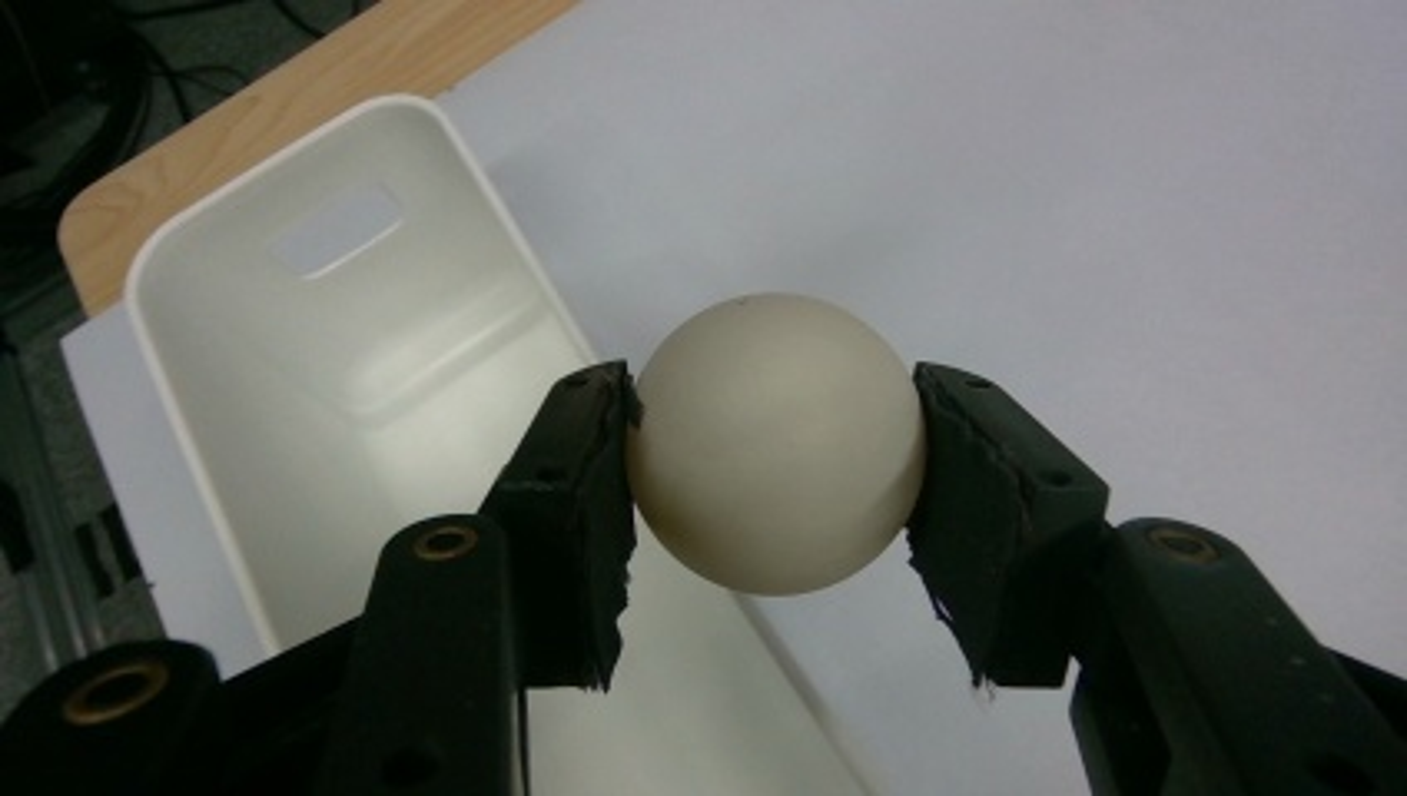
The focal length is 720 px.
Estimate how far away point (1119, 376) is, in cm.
23.9
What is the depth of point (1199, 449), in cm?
22.9
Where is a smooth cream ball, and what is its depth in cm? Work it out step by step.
Pixel: (774, 446)
Edges: (628, 444), (924, 444)
Apparent size = 924 − 628 = 296 px
Real size ≈ 3.8 cm
Depth = focal length × real size / apparent size = 720 × 3.8 / 296 = 9.2 cm
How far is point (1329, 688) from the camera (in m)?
0.05
